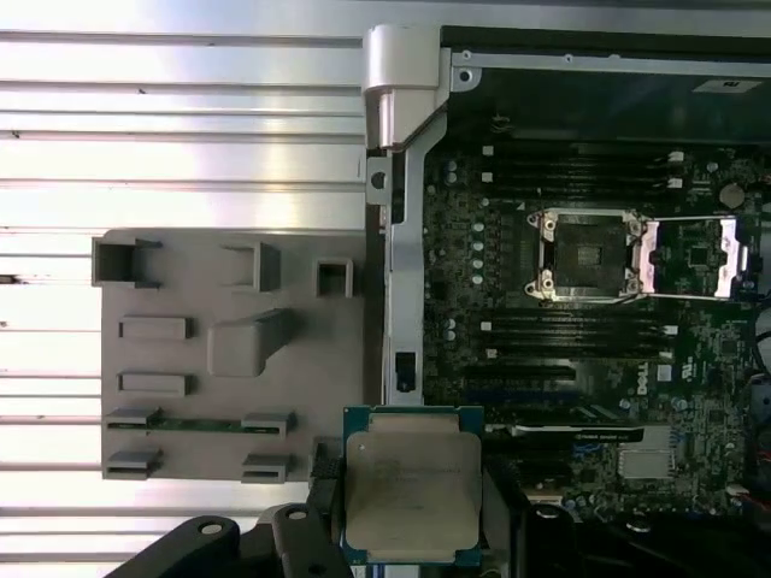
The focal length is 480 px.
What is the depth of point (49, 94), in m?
0.388
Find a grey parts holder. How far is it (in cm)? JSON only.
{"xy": [229, 372], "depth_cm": 25.8}
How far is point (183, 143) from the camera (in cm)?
39.2
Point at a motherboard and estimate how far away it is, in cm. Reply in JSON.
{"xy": [593, 270], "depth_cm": 38.6}
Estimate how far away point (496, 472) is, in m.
0.138
